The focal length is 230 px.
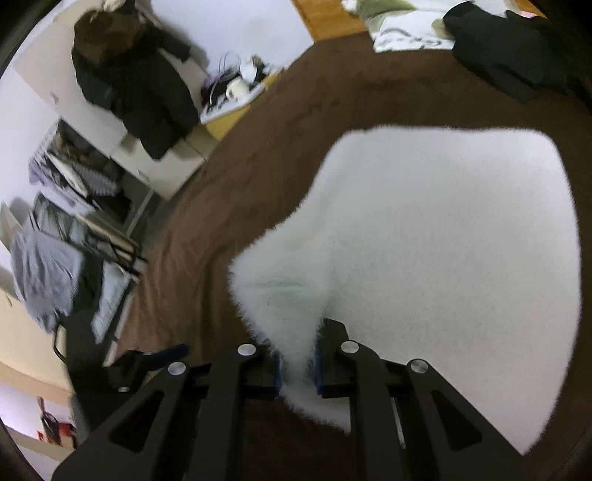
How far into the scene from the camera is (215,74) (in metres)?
1.125

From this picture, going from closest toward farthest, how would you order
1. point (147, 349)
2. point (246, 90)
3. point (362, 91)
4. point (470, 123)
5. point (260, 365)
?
1. point (260, 365)
2. point (470, 123)
3. point (147, 349)
4. point (362, 91)
5. point (246, 90)

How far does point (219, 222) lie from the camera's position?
325 millimetres

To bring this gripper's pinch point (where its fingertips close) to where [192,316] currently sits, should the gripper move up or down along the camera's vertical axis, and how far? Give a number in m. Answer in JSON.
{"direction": "down", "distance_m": 0.054}

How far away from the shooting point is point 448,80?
26.5 centimetres

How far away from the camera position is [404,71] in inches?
12.90

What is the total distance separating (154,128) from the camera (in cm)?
92.4

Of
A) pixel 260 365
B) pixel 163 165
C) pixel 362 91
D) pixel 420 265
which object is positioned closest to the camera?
pixel 260 365

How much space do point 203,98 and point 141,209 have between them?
3.423 feet

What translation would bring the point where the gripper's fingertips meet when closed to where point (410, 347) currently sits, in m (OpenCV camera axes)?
(0.084, 0.037, 0.010)

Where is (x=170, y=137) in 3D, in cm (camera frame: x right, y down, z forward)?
(-68.5, -60.6, 102.2)

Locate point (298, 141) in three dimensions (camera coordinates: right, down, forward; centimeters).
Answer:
(0.7, -16.7, 33.5)

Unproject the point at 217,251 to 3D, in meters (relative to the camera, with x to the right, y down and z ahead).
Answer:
(-0.103, 0.006, 0.296)

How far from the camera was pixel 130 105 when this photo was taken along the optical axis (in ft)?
2.488

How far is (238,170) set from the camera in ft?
1.222

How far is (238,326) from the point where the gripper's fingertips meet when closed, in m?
0.125

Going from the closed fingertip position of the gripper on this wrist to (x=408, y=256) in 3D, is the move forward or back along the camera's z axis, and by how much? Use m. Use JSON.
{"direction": "forward", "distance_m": 0.037}

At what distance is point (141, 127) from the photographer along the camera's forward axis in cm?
87.1

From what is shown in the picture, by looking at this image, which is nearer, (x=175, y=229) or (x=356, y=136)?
(x=356, y=136)

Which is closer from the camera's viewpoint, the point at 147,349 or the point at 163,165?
the point at 147,349

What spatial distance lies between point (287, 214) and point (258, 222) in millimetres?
42

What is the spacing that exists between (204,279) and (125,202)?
5.658ft

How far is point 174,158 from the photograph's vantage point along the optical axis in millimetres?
1228

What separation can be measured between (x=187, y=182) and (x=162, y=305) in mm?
1341

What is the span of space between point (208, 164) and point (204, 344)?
14.62 inches

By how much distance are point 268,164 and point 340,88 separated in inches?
9.41

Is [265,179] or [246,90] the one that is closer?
[265,179]
